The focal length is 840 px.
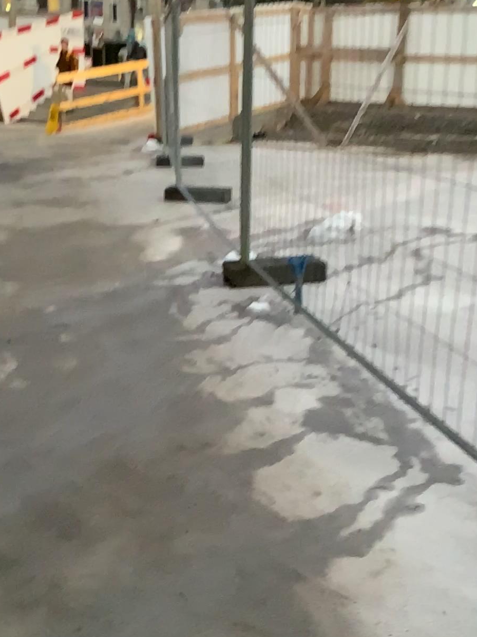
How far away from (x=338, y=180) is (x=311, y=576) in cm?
206

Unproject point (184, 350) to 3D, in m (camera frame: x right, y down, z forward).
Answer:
(-0.28, 0.16, 4.28)

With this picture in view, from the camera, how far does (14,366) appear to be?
4081 mm

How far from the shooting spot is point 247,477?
121 inches

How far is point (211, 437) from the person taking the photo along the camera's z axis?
336 centimetres

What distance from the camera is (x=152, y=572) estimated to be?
8.18 ft

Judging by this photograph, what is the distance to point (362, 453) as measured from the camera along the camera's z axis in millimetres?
3247

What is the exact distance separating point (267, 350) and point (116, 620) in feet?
7.04

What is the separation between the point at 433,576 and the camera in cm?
247

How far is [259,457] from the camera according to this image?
3.21m

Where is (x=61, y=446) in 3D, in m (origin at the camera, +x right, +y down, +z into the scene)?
(-0.69, 0.49, 3.28)

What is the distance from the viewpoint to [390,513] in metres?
2.82

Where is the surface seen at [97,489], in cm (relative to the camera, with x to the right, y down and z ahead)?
(-49, 60, 296)

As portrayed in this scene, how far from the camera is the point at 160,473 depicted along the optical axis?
3081 millimetres
